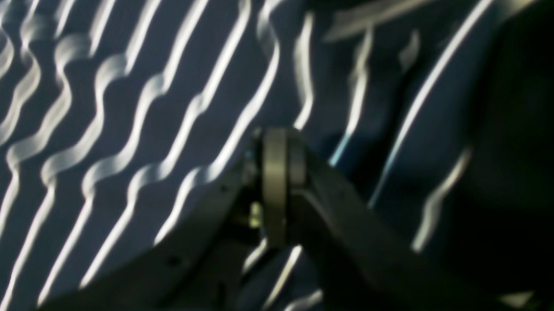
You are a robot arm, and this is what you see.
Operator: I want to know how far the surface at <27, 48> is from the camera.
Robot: 0.195 m
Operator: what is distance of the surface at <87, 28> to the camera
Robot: 0.187 m
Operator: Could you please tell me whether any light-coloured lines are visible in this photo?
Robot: Yes, there are.
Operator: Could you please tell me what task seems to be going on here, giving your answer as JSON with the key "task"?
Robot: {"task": "handling or picking up a piece of fabric with a gripper"}
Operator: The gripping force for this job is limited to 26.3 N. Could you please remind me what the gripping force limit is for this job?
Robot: The gripping force limit is 26.3 N.
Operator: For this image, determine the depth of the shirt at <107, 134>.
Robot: 0.190 m
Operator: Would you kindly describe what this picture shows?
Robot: It is a blurry close-up of dark fabric with wavy white stripes, with a dark gripper in front of it at the bottom centre.
